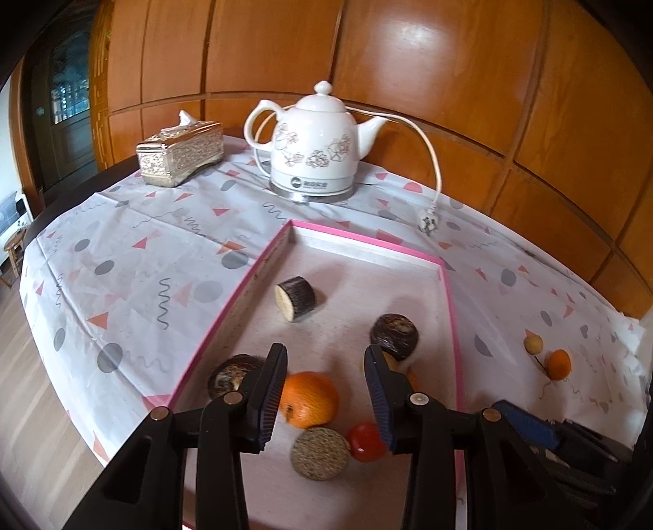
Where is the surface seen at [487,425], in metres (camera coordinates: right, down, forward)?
(0.052, 0.045, 0.057)

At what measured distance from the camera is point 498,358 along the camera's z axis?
0.212 m

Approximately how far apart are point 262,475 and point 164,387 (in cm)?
9.7

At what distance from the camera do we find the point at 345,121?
1.034 ft

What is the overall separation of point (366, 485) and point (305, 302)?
0.148m

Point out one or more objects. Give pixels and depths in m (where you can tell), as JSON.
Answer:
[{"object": "small tan fruit", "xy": [534, 343], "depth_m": 0.222}, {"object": "silver tissue box", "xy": [180, 153], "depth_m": 0.362}, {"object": "tangerine", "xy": [559, 364]}, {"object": "pink-rimmed tray", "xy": [445, 285], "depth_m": 0.236}, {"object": "white kettle", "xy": [314, 147], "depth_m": 0.320}, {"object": "red tomato", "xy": [365, 442], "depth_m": 0.124}]

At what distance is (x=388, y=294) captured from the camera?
0.252 meters

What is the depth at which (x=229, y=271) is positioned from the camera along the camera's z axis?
0.250 meters

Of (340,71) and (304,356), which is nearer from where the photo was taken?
(304,356)

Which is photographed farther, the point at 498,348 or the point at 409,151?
the point at 409,151

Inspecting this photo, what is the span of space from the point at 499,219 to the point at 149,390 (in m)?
0.609

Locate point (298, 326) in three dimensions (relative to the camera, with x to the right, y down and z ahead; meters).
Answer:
(-0.022, 0.036, 0.211)

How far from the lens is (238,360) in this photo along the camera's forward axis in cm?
15.5

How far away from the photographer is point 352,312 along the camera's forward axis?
22.9cm

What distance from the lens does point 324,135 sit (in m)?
0.312

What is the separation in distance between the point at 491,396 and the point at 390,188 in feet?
1.279

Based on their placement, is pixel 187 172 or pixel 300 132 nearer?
pixel 300 132

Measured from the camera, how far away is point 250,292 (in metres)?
0.217
